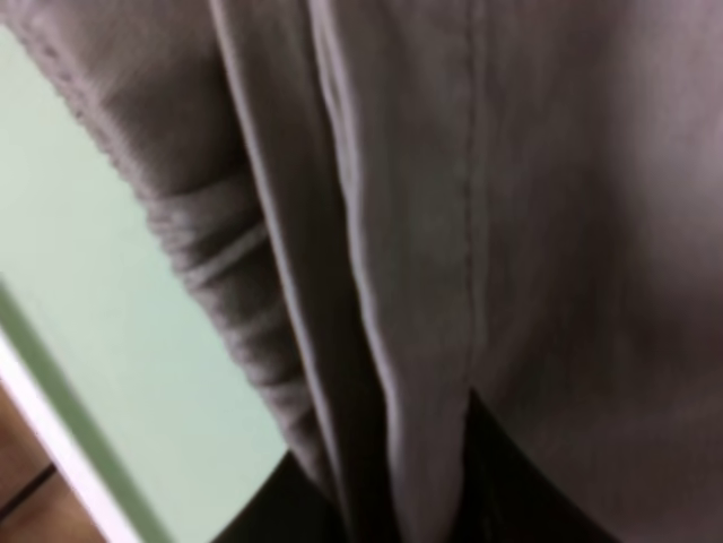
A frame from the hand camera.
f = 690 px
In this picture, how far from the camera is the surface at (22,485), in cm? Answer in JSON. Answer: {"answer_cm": 155.2}
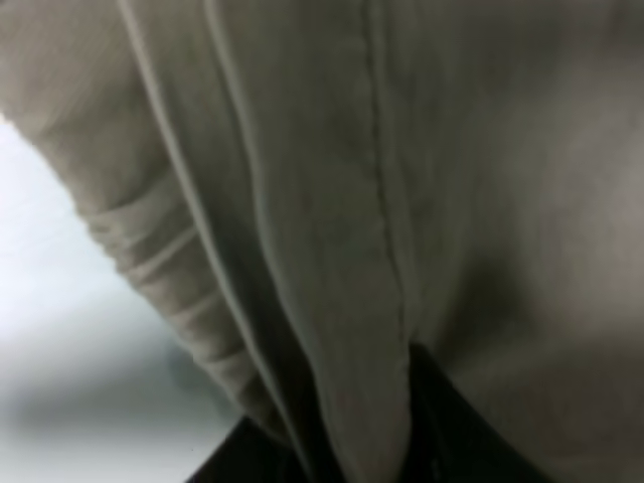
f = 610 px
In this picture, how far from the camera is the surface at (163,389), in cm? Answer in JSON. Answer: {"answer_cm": 16.0}
